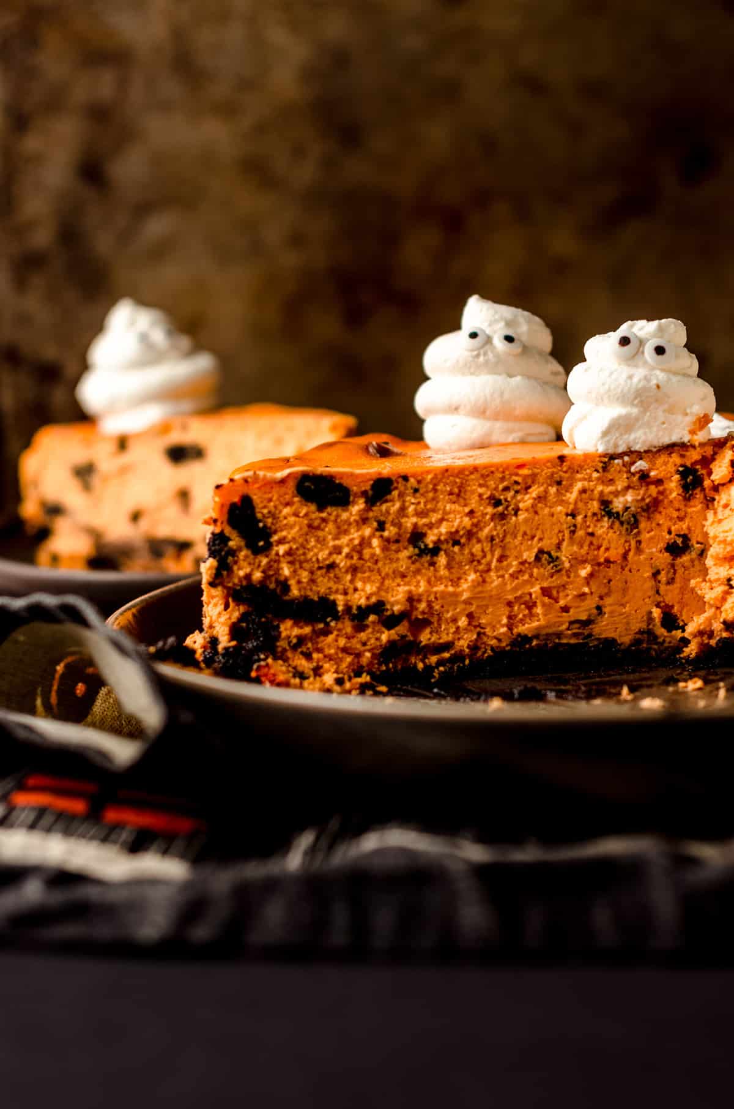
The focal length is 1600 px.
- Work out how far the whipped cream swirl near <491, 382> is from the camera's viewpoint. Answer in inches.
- approx. 15.1 in
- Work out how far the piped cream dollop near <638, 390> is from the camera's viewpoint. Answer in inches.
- approx. 14.1 in
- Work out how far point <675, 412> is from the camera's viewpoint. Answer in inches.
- approx. 14.3 in
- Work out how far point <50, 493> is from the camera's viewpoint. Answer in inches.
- approx. 20.9 in
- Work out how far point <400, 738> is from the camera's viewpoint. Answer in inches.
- approx. 11.4 in
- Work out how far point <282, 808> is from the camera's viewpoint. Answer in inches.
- approx. 12.1 in
